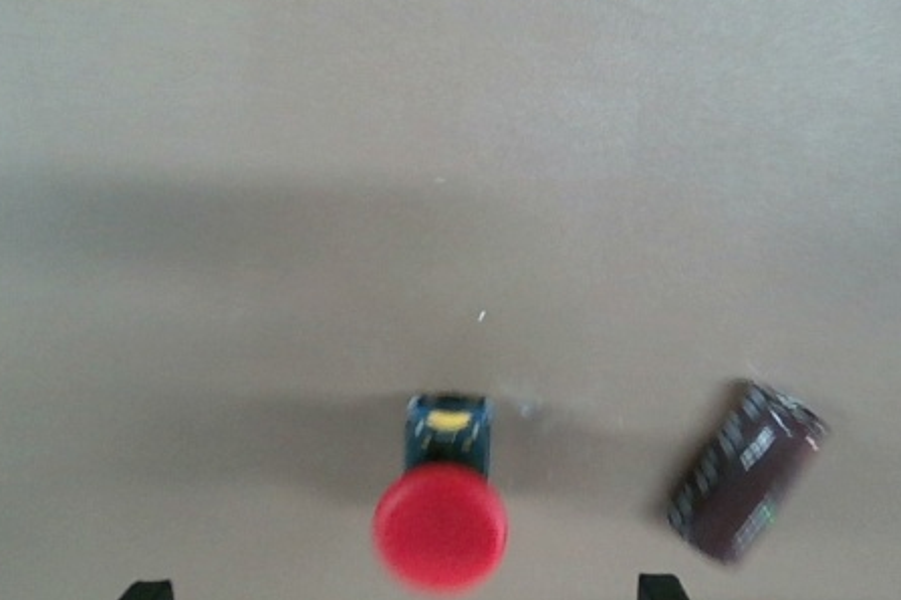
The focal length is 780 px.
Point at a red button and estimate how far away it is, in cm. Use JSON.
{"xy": [442, 518], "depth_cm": 22.7}
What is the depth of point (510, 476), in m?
0.302
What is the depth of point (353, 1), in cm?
26.6
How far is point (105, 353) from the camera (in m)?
0.295
